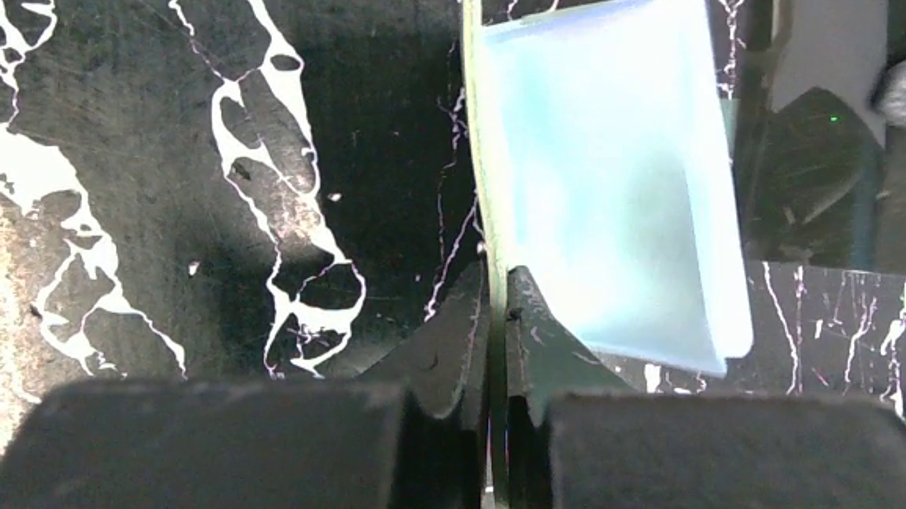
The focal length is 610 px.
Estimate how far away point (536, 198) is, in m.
0.15
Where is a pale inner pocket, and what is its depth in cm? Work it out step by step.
Position in the image: (605, 178)
Opposite edges: (581, 6), (627, 356)
Size in pixels = √((627 - 581)² + (356 - 6)²) = 353 px
True size ≈ 9.2 cm
Distance = focal length × true size / size in pixels = 610 × 9.2 / 353 = 15.9 cm
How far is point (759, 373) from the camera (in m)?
0.26
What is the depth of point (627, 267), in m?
0.16
